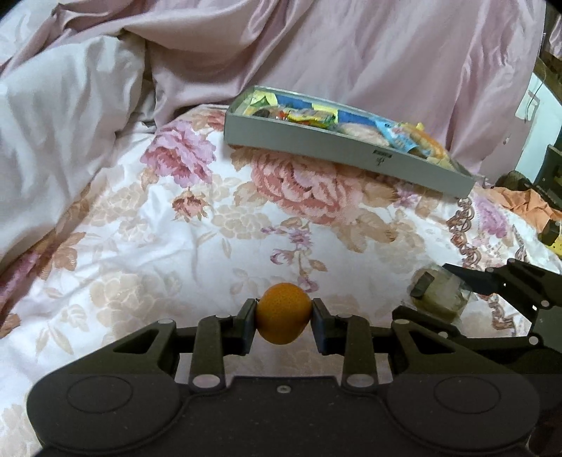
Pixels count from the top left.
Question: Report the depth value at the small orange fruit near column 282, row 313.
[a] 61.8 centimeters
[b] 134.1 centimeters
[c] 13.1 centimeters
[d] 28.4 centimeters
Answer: c

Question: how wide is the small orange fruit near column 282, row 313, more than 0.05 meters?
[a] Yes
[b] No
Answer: b

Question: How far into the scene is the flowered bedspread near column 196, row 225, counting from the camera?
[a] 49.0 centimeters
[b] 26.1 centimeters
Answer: b

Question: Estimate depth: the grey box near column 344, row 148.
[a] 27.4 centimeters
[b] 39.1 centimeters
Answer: a

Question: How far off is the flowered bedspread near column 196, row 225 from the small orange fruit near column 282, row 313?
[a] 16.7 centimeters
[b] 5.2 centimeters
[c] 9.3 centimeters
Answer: a

